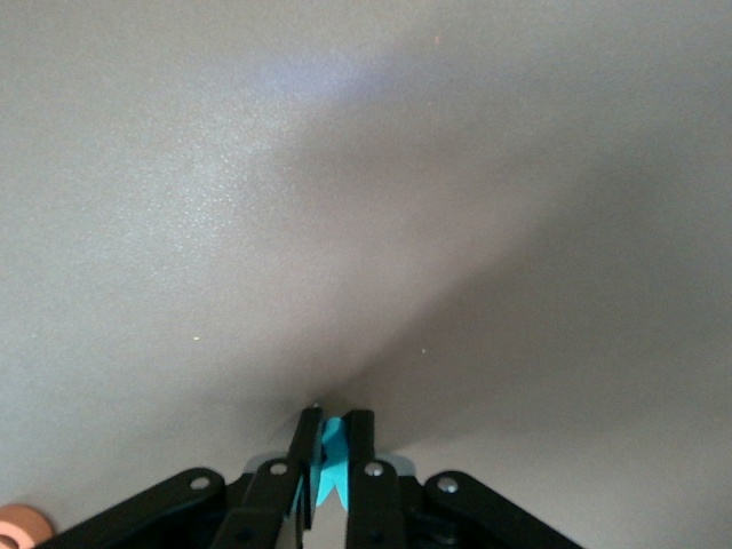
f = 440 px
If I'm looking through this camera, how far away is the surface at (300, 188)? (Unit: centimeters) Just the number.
14.0
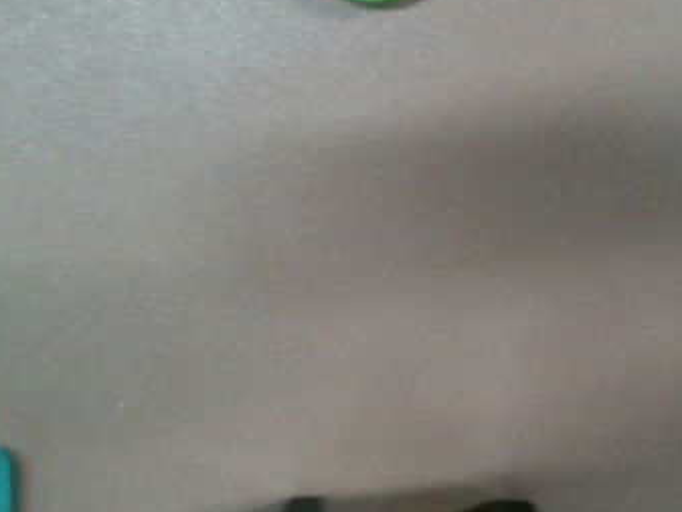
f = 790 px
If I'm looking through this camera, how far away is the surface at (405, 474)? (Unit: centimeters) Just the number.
15.3
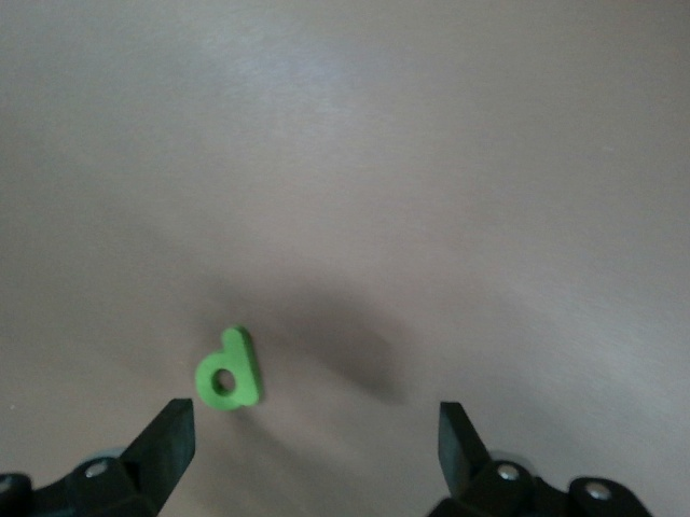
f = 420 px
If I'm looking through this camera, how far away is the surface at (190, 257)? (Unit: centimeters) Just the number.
17.2
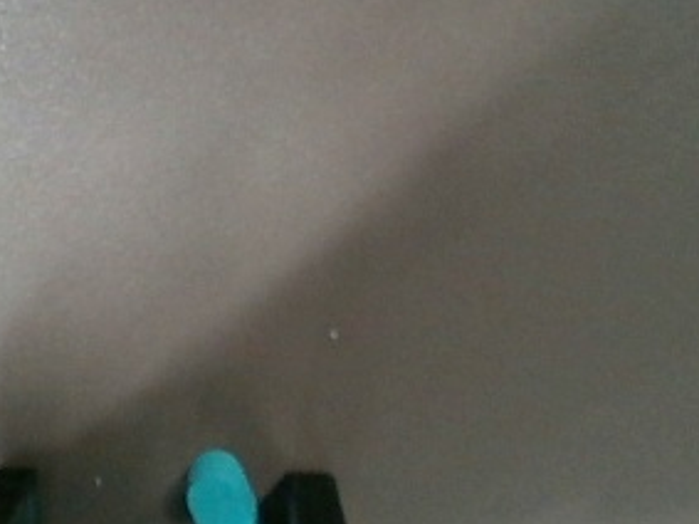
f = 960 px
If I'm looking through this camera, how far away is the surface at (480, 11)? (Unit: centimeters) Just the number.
13.8
